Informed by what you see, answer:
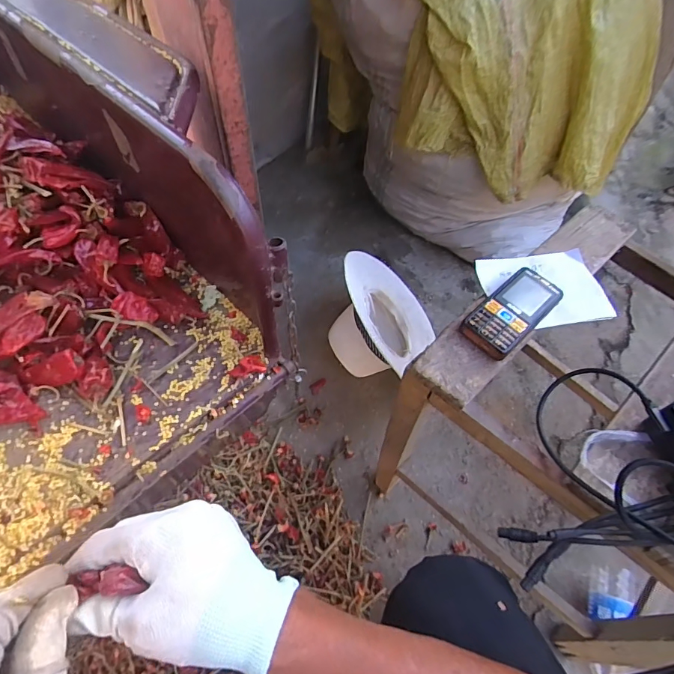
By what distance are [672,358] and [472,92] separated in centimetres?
52.6

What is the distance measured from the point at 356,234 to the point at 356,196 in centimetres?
15.4

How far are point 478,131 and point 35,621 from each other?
0.870 m

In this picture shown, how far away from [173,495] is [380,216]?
34.20 inches

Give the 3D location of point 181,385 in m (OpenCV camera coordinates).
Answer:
(-0.171, 0.053, 0.466)

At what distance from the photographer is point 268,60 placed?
111.1cm

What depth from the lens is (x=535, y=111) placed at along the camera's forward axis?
0.746 m

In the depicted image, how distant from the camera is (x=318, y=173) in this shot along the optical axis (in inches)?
51.45

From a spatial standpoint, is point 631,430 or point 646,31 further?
point 646,31

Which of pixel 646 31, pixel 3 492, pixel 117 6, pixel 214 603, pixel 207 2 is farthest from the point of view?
pixel 117 6

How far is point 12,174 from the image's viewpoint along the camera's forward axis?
19.44 inches

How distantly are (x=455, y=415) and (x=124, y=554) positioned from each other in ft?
1.049

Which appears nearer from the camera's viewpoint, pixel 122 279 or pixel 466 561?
pixel 466 561

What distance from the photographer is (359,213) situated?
121.2cm

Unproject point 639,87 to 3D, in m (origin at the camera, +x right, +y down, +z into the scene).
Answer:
(0.573, -0.474, 0.805)

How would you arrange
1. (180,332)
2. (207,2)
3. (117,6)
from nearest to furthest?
1. (207,2)
2. (180,332)
3. (117,6)

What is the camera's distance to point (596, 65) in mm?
717

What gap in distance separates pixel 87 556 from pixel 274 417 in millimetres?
623

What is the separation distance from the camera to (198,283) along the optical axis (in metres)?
0.544

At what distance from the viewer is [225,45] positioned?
384 millimetres

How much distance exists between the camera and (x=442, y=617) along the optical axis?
1.043ft

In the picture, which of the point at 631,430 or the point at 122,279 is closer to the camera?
the point at 631,430

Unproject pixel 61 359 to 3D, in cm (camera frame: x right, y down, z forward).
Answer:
(-28.2, 2.3, 43.5)
